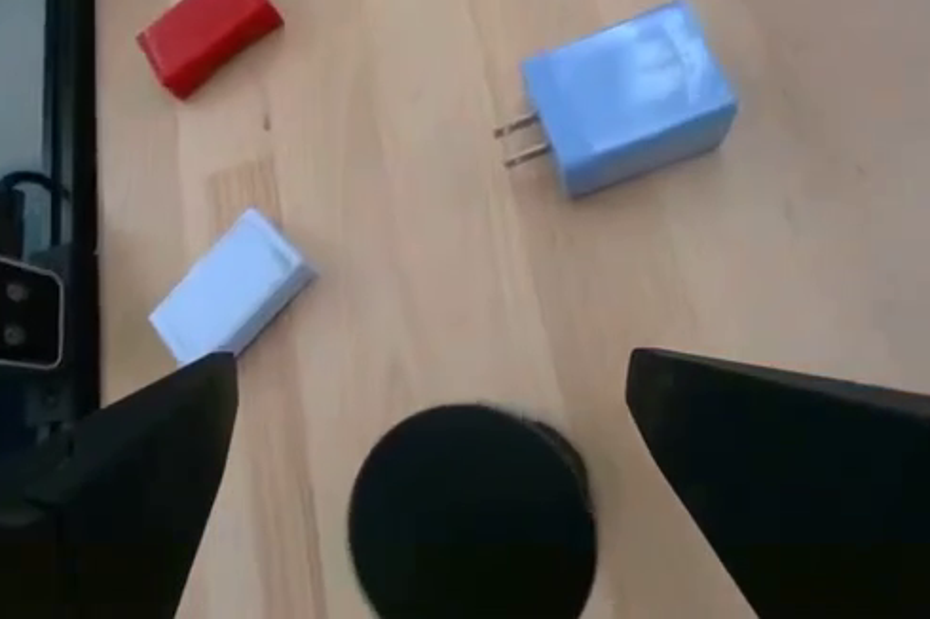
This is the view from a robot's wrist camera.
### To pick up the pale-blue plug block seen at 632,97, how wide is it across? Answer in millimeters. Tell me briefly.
56 mm or so.

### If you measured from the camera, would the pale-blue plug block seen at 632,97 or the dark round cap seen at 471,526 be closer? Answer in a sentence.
The dark round cap is the nearer one.

